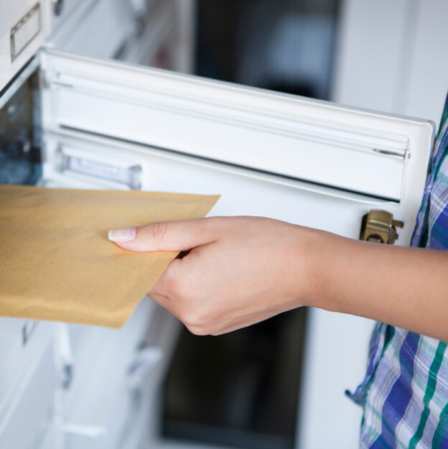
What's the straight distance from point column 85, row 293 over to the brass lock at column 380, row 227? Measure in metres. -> 0.249
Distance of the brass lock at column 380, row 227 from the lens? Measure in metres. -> 0.653
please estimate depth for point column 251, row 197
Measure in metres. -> 0.692
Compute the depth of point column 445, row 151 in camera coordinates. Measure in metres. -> 0.610
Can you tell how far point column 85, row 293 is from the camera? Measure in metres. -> 0.540
